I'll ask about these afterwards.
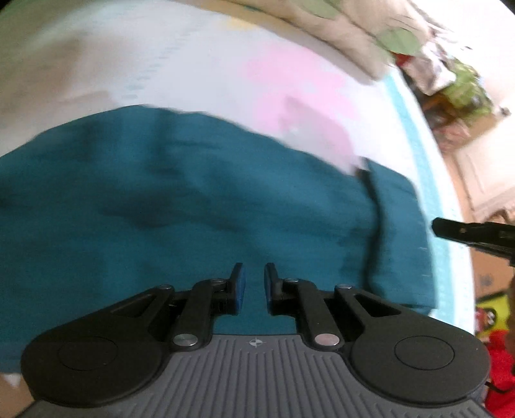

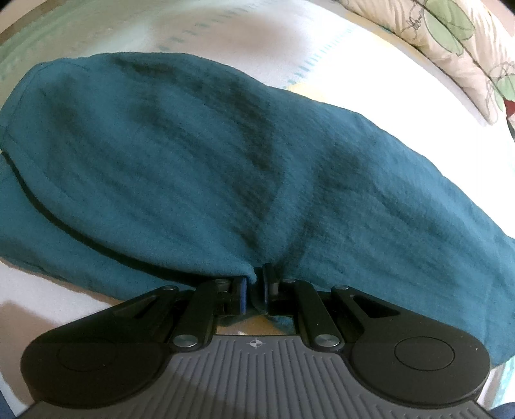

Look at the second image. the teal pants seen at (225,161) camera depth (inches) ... 5.5
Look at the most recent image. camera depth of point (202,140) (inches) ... 5.5
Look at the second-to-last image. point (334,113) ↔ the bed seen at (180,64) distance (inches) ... 10.3
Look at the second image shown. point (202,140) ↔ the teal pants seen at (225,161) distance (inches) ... 0.8
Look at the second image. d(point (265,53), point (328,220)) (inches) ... 9.0
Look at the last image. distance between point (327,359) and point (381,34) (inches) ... 23.9
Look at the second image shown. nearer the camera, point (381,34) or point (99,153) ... point (99,153)
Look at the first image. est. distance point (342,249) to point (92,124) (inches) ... 11.3
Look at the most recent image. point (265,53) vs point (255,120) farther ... point (265,53)
